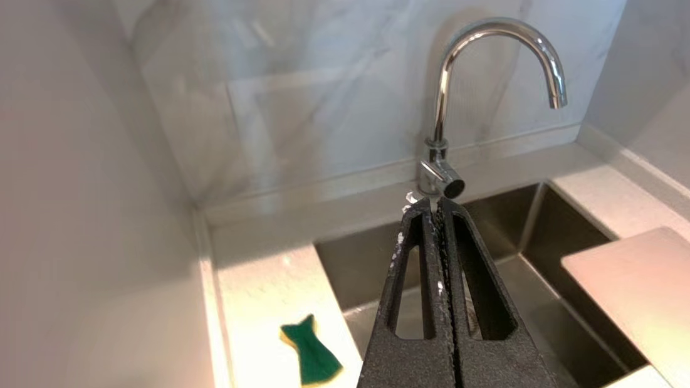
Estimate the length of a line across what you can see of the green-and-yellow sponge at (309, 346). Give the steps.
Actual size ≈ 8.7 cm
Endpoints: (300, 322), (324, 382)
Size in pixels = √((324 − 300)² + (382 − 322)²) = 65 px
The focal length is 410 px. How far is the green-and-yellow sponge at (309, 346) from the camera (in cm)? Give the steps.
Depth = focal length × actual size / size in pixels = 410 × 8.7 / 65 = 54.9 cm
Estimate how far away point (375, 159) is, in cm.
78.0
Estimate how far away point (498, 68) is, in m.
0.764
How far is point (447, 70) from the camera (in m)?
0.649
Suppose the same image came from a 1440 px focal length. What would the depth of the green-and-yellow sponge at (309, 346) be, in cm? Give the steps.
Depth = focal length × actual size / size in pixels = 1440 × 8.7 / 65 = 192.7 cm
